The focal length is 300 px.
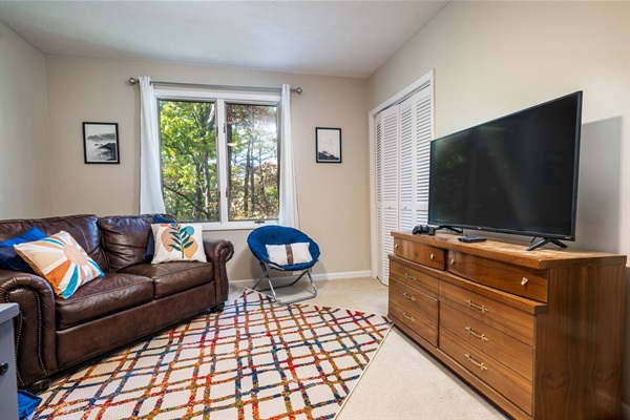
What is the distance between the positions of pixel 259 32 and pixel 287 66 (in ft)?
2.54

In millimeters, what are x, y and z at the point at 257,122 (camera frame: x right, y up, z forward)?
(-713, 1092, 3754)

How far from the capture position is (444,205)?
2.19m

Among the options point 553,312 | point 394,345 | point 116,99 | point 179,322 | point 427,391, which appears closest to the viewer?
point 553,312

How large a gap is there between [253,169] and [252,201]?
1.29ft

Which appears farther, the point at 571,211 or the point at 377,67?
the point at 377,67

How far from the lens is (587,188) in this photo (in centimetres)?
147

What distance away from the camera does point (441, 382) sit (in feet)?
5.52

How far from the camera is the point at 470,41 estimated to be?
2189 mm

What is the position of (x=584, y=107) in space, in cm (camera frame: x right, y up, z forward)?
(133, 51, 149)

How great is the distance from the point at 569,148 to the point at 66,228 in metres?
3.33

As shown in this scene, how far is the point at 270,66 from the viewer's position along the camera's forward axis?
3.54 metres

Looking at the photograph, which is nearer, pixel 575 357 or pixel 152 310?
pixel 575 357

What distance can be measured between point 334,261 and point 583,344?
2809 mm

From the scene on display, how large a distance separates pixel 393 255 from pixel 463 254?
784mm

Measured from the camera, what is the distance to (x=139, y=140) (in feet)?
11.1

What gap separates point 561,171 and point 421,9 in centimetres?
188

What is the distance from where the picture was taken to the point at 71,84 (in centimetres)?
323

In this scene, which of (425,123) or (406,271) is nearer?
(406,271)

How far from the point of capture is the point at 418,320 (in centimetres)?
204

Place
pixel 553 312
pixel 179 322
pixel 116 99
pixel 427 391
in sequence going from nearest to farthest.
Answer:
pixel 553 312 → pixel 427 391 → pixel 179 322 → pixel 116 99

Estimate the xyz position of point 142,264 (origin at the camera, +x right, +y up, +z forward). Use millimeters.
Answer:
(-1546, -484, 2697)

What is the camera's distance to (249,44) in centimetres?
303
